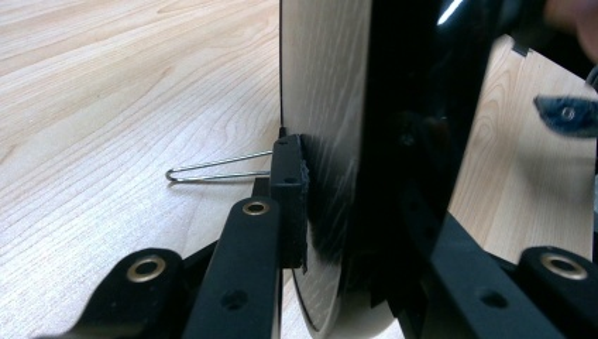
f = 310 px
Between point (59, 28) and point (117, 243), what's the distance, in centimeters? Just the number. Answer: 18.7
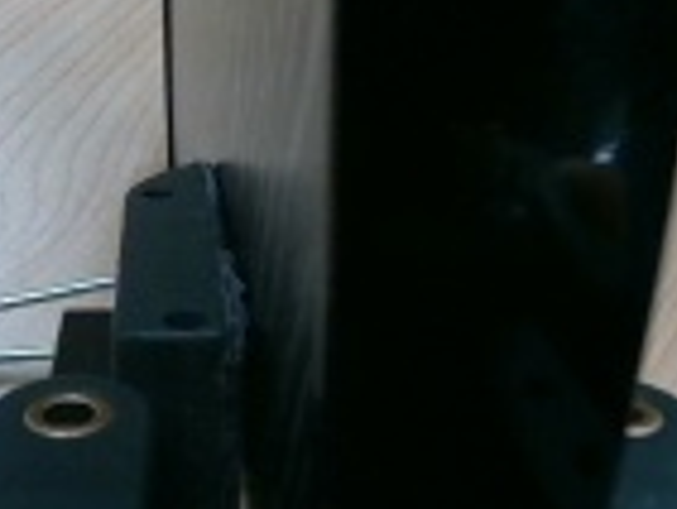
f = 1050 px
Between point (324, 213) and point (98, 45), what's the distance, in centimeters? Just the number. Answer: 22.2
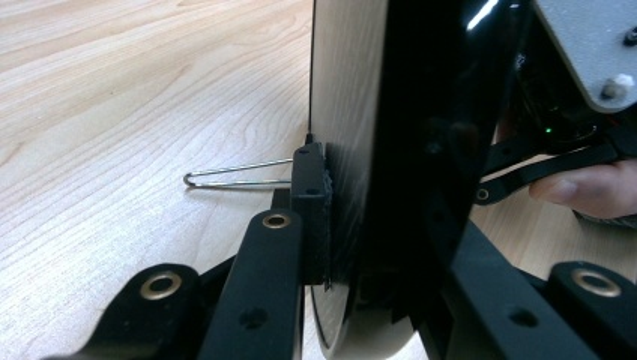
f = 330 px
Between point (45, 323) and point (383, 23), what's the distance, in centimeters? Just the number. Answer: 18.3
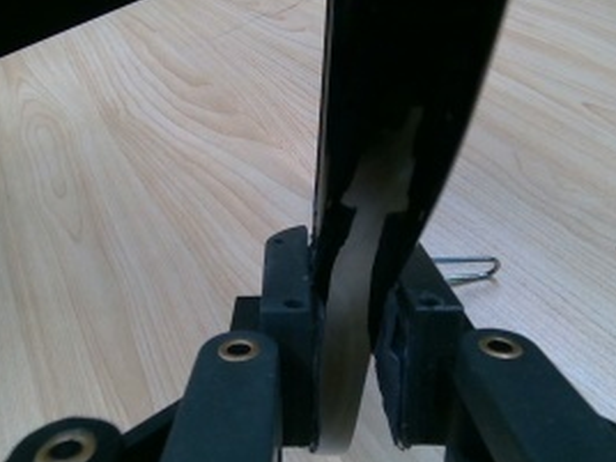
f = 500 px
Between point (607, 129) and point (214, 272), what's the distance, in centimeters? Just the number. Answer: 22.9
